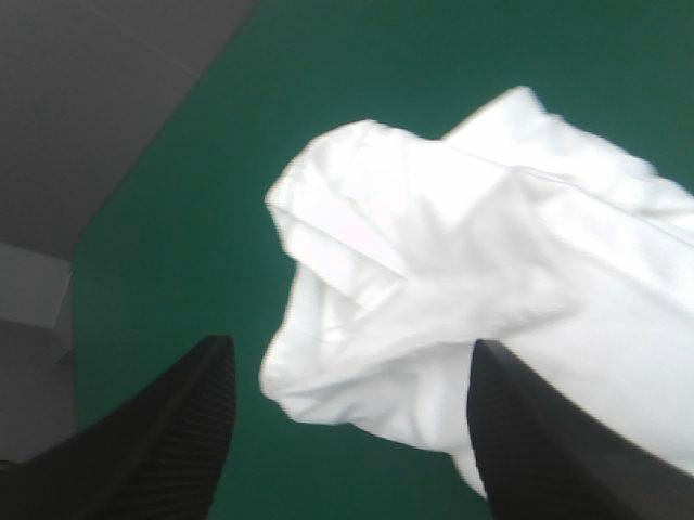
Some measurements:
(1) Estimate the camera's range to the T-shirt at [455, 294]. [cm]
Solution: 20.0
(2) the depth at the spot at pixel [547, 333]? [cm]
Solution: 18.6
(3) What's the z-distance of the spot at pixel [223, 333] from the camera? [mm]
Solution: 408
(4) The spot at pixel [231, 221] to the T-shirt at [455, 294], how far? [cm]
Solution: 28.6
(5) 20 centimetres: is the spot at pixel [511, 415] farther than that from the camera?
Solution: no
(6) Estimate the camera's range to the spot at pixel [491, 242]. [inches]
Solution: 7.6
